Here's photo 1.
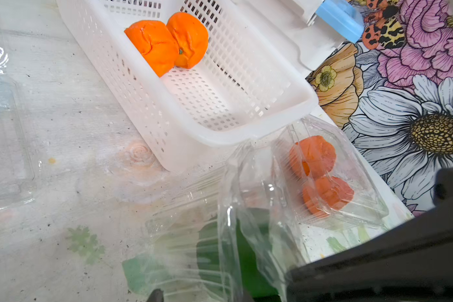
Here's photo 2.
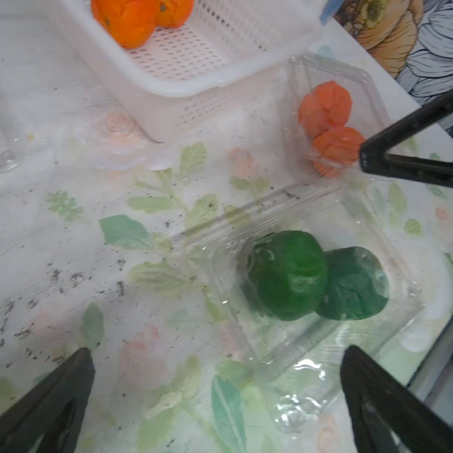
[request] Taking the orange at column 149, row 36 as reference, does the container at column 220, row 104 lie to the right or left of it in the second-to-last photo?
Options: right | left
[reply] right
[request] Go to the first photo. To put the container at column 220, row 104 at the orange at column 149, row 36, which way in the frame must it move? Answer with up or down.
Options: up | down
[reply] up
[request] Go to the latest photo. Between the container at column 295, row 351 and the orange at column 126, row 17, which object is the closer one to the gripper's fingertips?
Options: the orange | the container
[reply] the container
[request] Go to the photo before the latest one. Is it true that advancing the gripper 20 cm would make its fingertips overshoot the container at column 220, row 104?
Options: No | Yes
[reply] No
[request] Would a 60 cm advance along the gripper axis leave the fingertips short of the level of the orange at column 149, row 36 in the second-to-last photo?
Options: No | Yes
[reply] No
